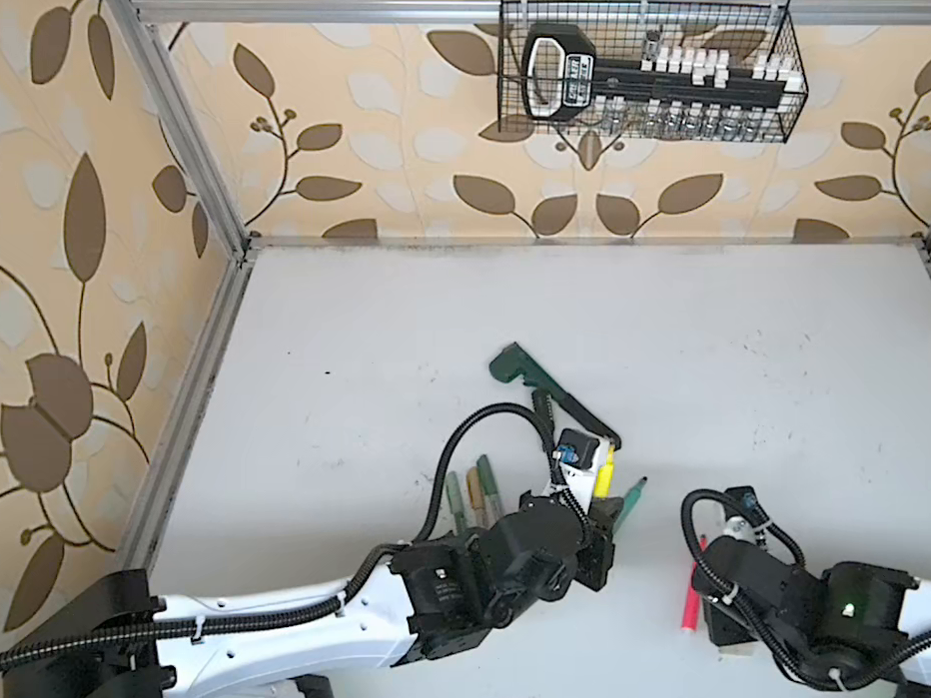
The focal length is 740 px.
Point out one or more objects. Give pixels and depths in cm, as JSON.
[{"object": "green pipe wrench", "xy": [513, 363], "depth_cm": 105.5}]
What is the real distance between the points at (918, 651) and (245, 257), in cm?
111.2
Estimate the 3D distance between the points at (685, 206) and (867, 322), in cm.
33.3
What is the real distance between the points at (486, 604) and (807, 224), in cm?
90.1
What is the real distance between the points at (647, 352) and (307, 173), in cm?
59.9
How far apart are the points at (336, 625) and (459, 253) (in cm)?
78.0
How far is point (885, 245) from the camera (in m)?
1.224
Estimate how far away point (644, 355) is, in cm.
108.7
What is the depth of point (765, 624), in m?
0.617
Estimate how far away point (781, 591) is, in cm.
60.9
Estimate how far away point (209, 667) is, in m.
0.448
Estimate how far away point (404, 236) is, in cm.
125.8
